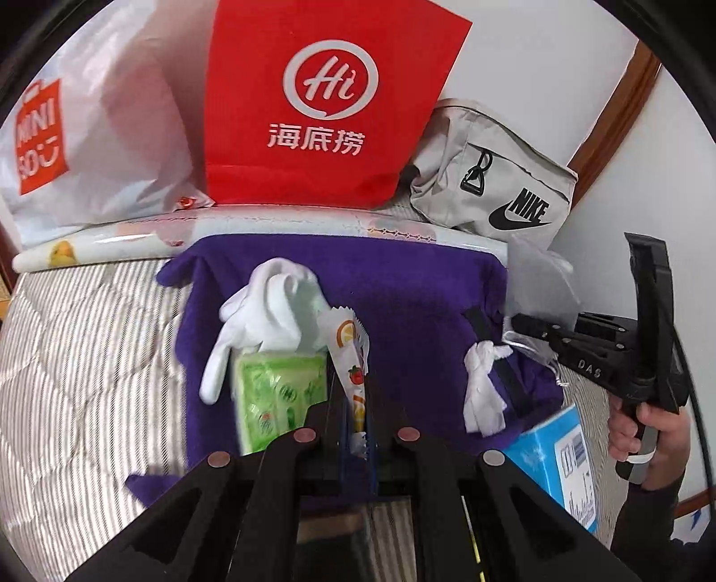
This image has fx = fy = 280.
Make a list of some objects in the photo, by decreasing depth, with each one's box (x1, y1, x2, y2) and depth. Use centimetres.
- purple towel: [157, 235, 563, 466], 26.9 cm
- black strap: [463, 307, 532, 417], 24.2 cm
- white glove: [200, 258, 329, 405], 16.2 cm
- green plastic packet: [230, 351, 327, 455], 13.8 cm

